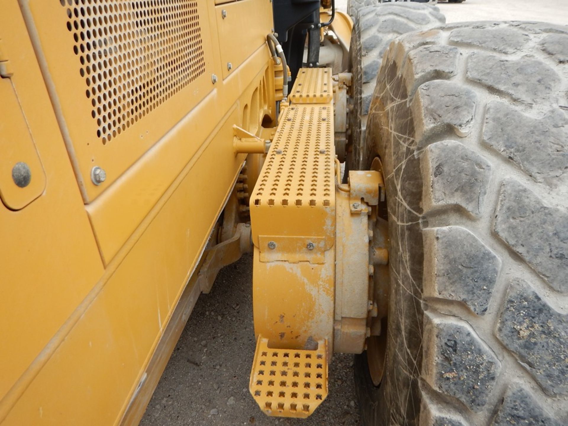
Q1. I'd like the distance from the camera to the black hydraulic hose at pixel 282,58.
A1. I'd estimate 109.9 inches.

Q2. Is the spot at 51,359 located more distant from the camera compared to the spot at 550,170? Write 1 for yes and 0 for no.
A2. 0

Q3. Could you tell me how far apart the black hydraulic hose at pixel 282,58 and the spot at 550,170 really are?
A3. Close to 75.6 inches.

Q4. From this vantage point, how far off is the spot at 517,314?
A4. I'd estimate 42.5 inches.

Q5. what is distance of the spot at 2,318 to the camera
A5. Somewhere near 33.2 inches.

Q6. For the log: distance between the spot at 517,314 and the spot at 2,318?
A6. Roughly 38.8 inches in a straight line.

